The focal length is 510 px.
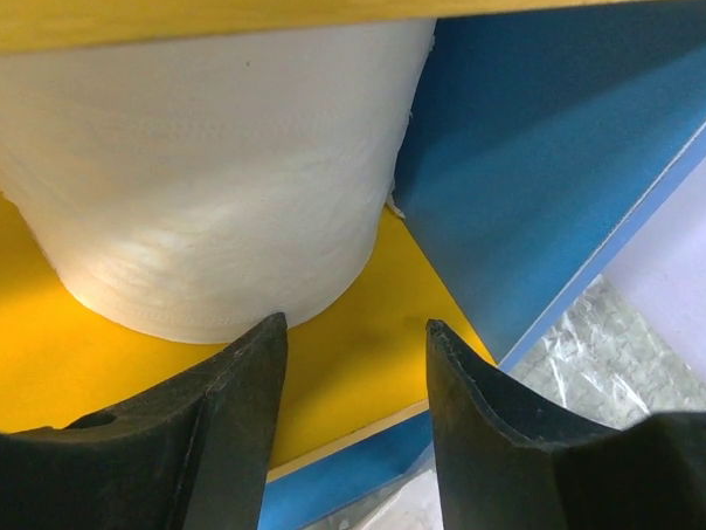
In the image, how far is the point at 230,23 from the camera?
52 millimetres

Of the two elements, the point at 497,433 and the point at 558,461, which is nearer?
the point at 558,461

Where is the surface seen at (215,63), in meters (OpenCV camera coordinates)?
(-0.021, -0.031, 0.079)

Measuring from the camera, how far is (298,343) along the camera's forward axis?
157 mm

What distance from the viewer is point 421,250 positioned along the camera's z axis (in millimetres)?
186

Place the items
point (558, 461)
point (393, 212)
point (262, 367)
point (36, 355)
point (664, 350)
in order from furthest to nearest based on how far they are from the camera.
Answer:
point (664, 350), point (393, 212), point (36, 355), point (262, 367), point (558, 461)

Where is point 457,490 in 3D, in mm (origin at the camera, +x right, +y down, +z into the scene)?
(18, 39, 86)

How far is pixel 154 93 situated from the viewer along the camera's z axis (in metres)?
0.08

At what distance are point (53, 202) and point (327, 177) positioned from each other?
0.193 feet

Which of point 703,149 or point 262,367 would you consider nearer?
point 703,149

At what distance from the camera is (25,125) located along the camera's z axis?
0.09m

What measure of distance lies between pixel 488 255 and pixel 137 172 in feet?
0.33

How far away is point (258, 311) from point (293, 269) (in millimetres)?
18

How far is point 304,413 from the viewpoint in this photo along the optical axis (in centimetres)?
14.5

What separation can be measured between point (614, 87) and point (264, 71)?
0.07m

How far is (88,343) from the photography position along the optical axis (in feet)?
0.48

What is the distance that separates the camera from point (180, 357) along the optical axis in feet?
0.48
